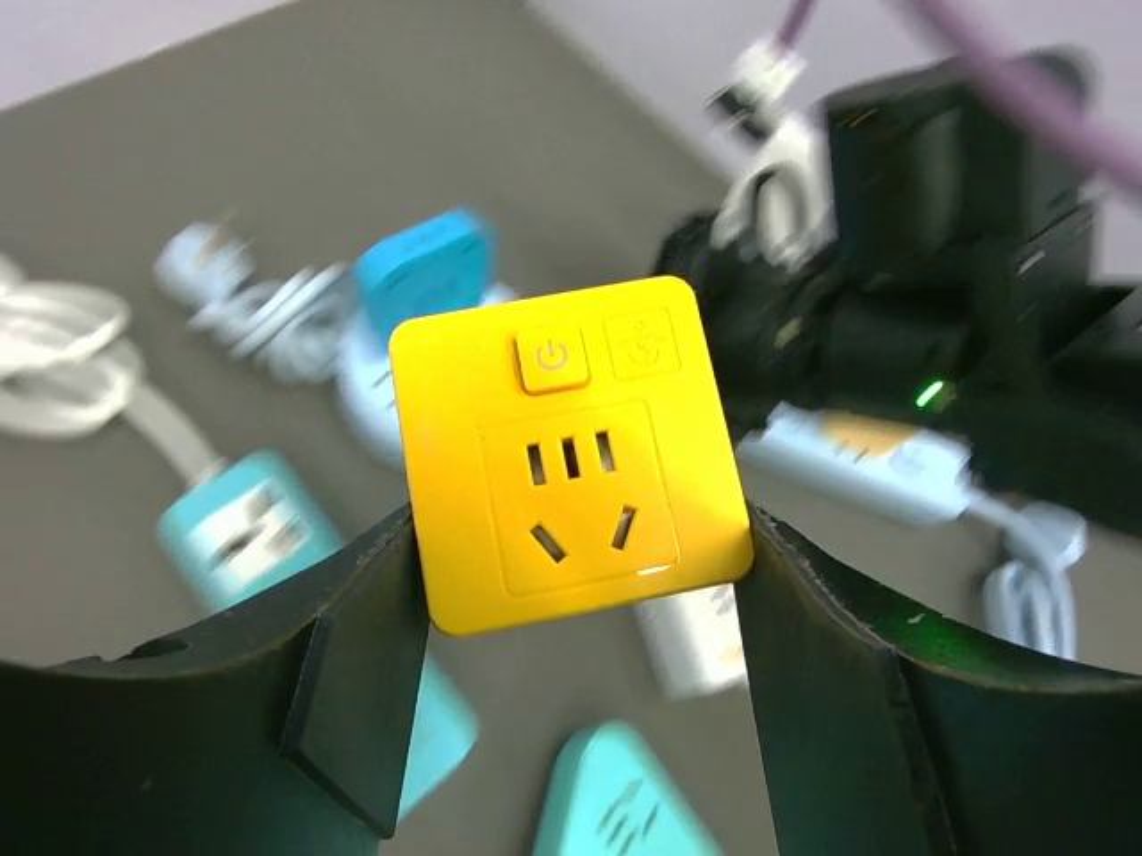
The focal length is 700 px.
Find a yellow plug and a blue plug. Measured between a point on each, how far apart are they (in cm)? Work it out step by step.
Yellow plug: pixel (573, 471), depth ≈ 12.5 cm
Blue plug: pixel (430, 268), depth ≈ 31.6 cm
Gap in the image plane ≈ 10.4 cm
Depth gap = 31.6 - 12.5 = 19.1 cm
Straight-line distance = √(gap in the image plane² + depth gap²) = √(10.4² + 19.1²) = 21.7 cm
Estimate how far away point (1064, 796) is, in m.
0.049
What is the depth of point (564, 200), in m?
0.450
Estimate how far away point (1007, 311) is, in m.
0.194
